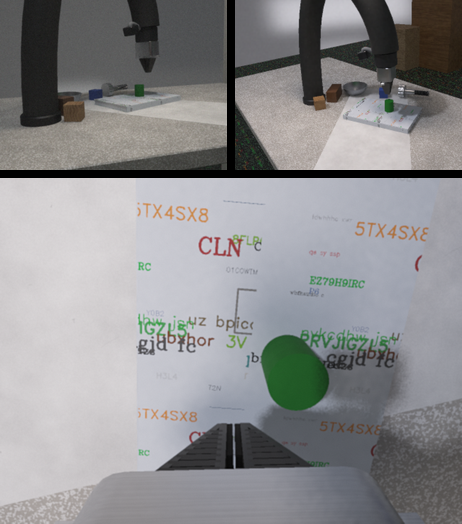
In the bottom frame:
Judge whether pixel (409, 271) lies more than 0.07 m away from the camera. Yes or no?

Yes

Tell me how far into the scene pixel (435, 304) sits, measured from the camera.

19.6 cm

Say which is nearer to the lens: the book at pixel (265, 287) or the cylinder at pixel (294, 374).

The cylinder

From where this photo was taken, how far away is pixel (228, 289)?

17.8 cm

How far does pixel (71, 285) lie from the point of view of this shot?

19.3 cm

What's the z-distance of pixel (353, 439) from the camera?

20.5 cm

